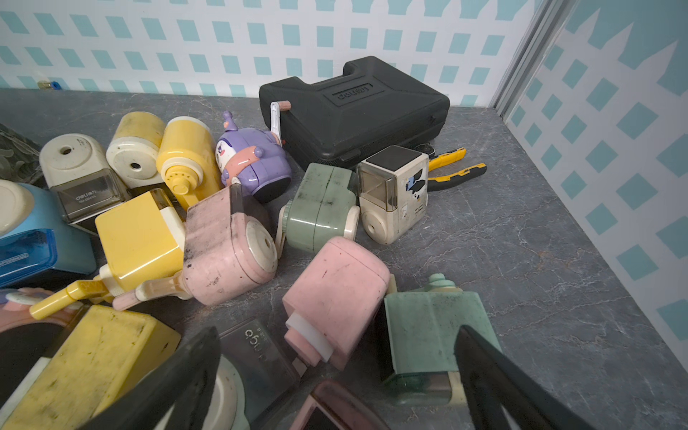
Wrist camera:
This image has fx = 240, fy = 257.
- Give me the range from the camera to the pink sharpener @ (334, 290). In cm, please.
- 15.8 cm.
- Give me the range from the camera to the sage green sharpener @ (428, 327). In cm, please.
- 16.9 cm.
- Give me the range from the camera to the spot at (373, 355). In cm, please.
- 20.6 cm.
- Give me the range from the camera to the spot at (459, 108). In cm, please.
- 47.7 cm.
- Give me the range from the camera to the spot at (497, 49). In cm, please.
- 44.9 cm.
- Give me the range from the camera to the spot at (320, 316). In cm, please.
- 14.8 cm.
- Tell me the distance from the viewpoint to the spot at (574, 371). In cm, please.
- 20.6 cm.
